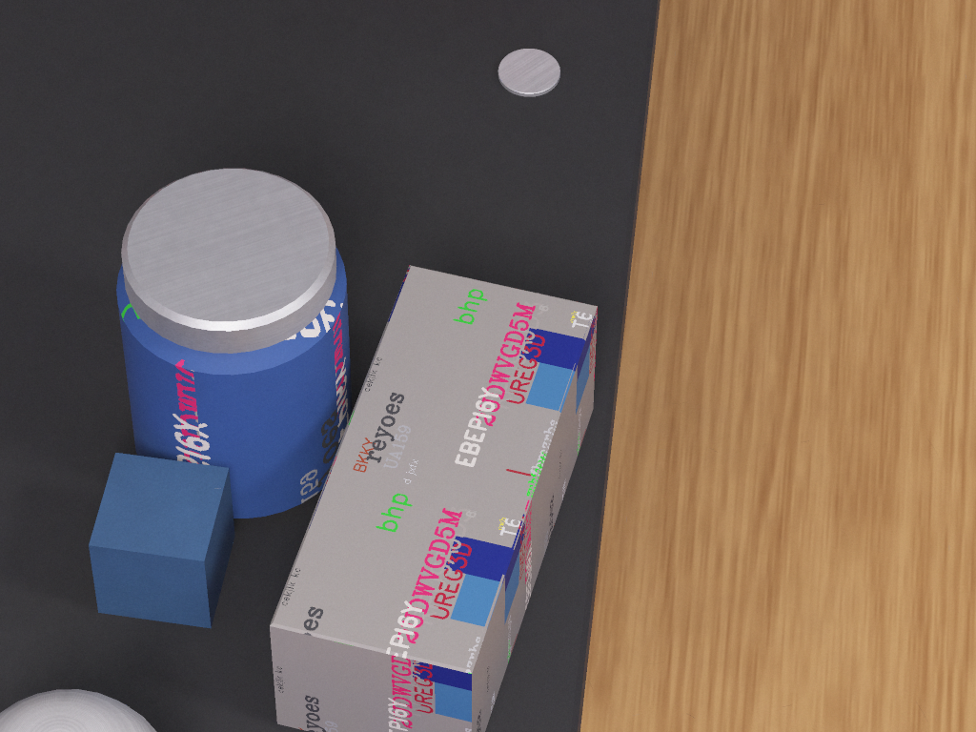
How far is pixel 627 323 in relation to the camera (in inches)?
85.14

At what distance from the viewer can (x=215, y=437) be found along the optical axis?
3.754 feet

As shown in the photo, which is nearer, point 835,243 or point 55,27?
point 55,27

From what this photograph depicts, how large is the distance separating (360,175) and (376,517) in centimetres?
19.9

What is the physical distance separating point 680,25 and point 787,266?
211mm

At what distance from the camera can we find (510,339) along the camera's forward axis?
45.70 inches

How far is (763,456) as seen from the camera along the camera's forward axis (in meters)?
2.101

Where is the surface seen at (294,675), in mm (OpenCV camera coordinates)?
(-59, 95, 1110)

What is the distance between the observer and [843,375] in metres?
2.138

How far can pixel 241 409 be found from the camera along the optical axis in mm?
1133

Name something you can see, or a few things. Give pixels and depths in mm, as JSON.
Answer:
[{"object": "coin", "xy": [529, 72], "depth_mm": 1308}, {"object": "jar", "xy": [237, 334], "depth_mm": 1108}]

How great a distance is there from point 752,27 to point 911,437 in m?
0.341

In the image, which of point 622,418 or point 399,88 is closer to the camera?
point 399,88

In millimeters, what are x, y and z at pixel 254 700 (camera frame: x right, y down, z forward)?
(-74, 106, 1141)

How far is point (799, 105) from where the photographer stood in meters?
2.274

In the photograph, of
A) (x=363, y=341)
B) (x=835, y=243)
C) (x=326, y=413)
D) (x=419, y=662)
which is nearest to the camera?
(x=419, y=662)

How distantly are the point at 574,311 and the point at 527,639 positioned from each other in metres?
0.107

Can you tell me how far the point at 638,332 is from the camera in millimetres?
2159
